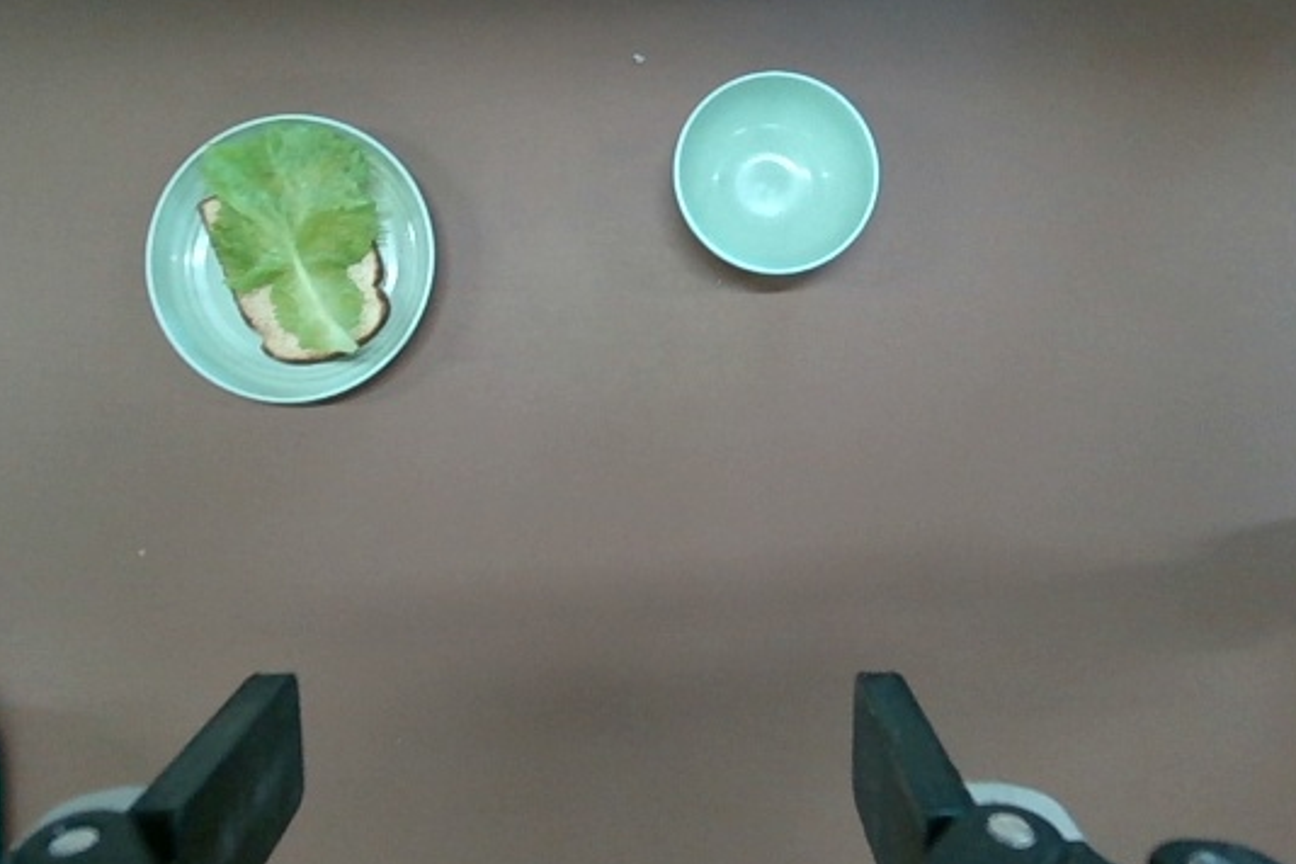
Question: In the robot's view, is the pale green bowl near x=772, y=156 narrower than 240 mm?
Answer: yes

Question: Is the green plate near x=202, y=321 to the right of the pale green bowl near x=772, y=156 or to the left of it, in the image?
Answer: left

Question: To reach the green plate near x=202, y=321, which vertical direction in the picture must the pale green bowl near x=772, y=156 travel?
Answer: down

